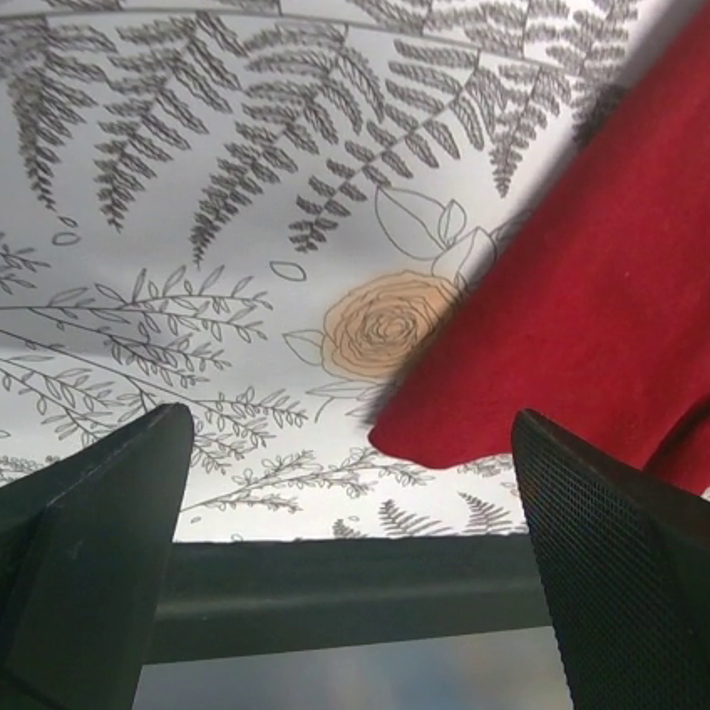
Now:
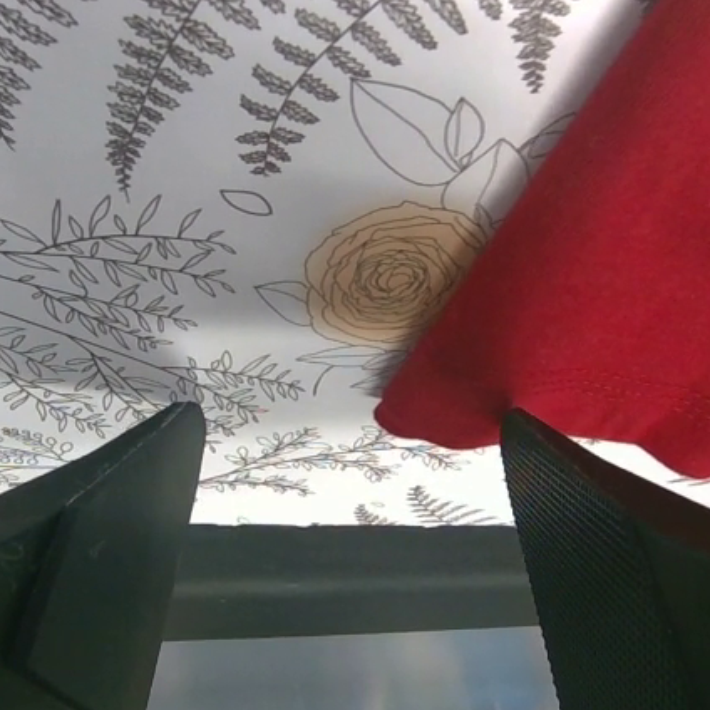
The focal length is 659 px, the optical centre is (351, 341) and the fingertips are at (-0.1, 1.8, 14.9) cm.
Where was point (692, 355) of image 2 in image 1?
[612, 384]
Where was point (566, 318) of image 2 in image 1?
[523, 358]
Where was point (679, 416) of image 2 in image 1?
[604, 431]
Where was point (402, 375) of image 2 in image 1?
[394, 403]
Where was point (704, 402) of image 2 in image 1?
[621, 420]
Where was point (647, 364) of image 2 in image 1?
[580, 392]
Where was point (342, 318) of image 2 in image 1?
[346, 359]
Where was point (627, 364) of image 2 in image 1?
[565, 392]
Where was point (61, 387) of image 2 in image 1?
[107, 419]
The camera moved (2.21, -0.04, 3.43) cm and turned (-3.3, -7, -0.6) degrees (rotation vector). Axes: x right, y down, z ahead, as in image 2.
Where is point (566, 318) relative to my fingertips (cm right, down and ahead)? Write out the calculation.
Same point in image 1: (523, 358)
Lens distortion: small
With the camera's turn undone = (523, 358) rotated by (3.3, 7, 0.6) degrees = (612, 322)
Parallax in x = 612 − 566 = 46 px
Pixels from centre = 612 − 351 = 261 px
Depth = (focal length × move right − pixels from centre × move ahead) / parallax = (659 × 2.21 − 261 × 3.43) / 46 = (1456.39 − 895.23) / 46 = 561.16 / 46 = 12.2 cm
Right of the camera = (x − centre x) × depth / focal length = (566 − 351) × 12.2 / 659 = 4.0 cm
Down from the camera = (y − centre y) × depth / focal length = (318 − 341) × 12.2 / 659 = -0.4 cm
From the fingertips = (right, down, depth) − fingertips = (4.0, -0.4, 12.2) − (-0.1, 1.8, 14.9) = (4.1, -2.2, -2.7) cm
Would closing now pinch that exact spot? no
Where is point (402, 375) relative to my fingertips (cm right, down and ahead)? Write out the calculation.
Same point in image 1: (394, 403)
Lens distortion: small
With the camera's turn undone = (394, 403) rotated by (3.3, 7, 0.6) degrees = (475, 366)
Parallax in x = 475 − 402 = 73 px
Pixels from centre = 475 − 351 = 124 px
Depth = (focal length × move right − pixels from centre × move ahead) / parallax = (659 × 2.21 − 124 × 3.43) / 73 = (1456.39 − 425.32) / 73 = 1031.07 / 73 = 14.1 cm
Right of the camera = (x − centre x) × depth / focal length = (402 − 351) × 14.1 / 659 = 1.1 cm
Down from the camera = (y − centre y) × depth / focal length = (375 − 341) × 14.1 / 659 = 0.7 cm
From the fingertips = (right, down, depth) − fingertips = (1.1, 0.7, 14.1) − (-0.1, 1.8, 14.9) = (1.2, -1.1, -0.8) cm
Would closing now pinch that exact spot? maybe
